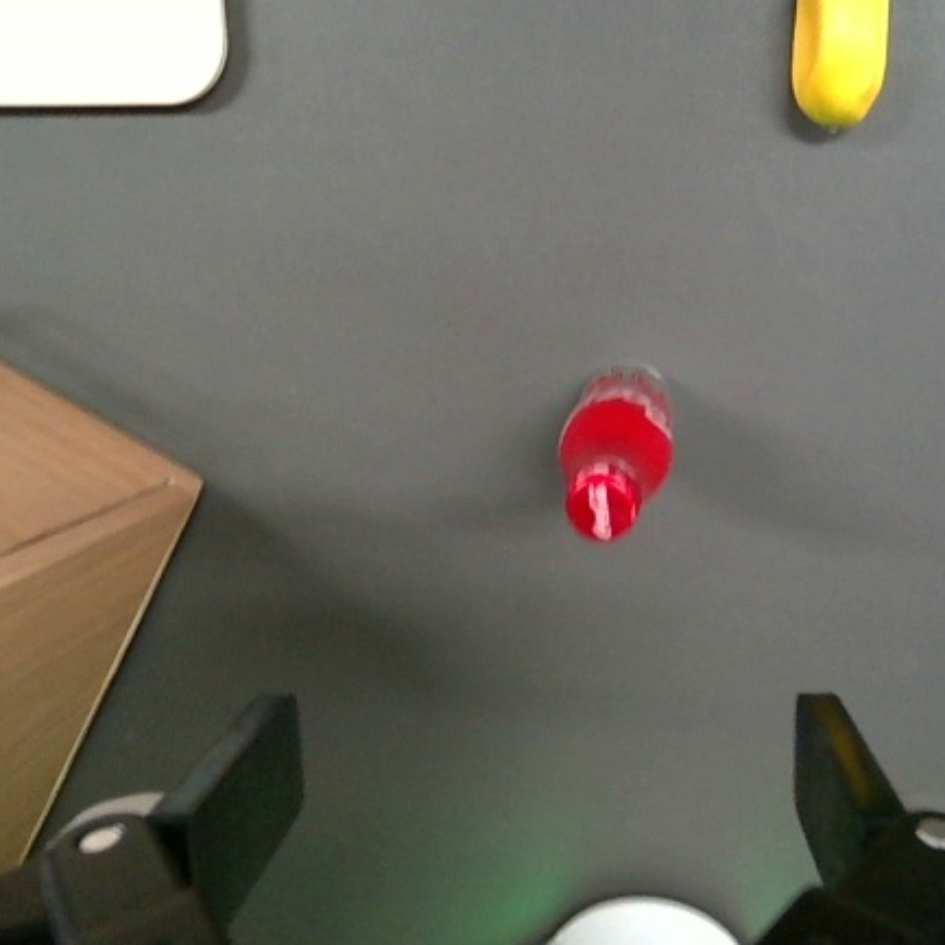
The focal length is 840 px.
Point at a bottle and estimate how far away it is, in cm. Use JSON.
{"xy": [616, 437], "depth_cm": 35.3}
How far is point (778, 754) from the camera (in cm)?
52.9
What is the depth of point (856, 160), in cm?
45.2
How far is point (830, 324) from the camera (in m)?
0.471
